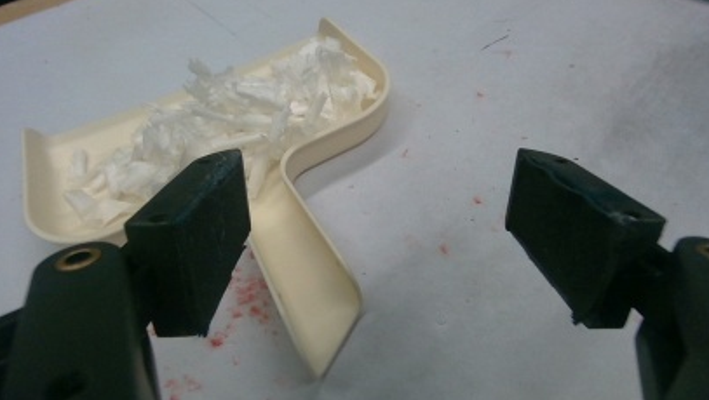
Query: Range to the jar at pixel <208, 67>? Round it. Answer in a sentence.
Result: I don't see the jar anywhere in the frame.
Query: Locate a cream dustpan with one point.
Result: <356, 127>
